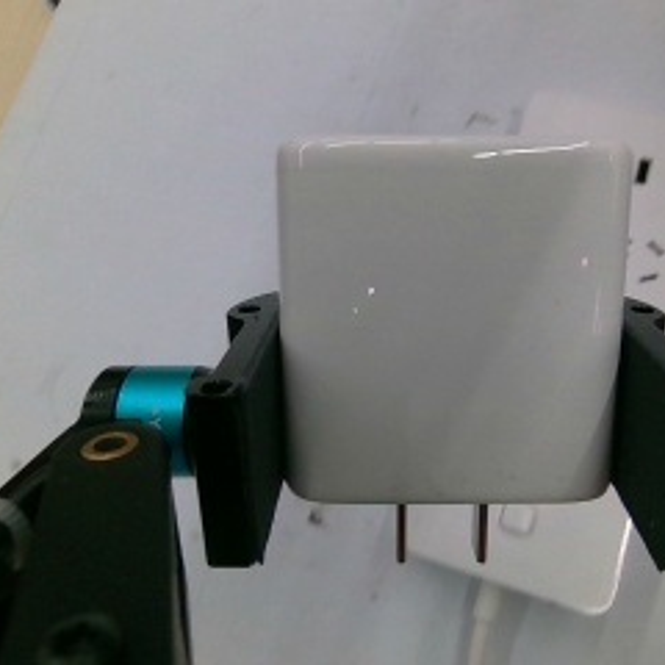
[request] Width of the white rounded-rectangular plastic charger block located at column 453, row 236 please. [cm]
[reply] 5.0 centimeters
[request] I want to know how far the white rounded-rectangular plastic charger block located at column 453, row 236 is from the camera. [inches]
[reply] 3.4 inches
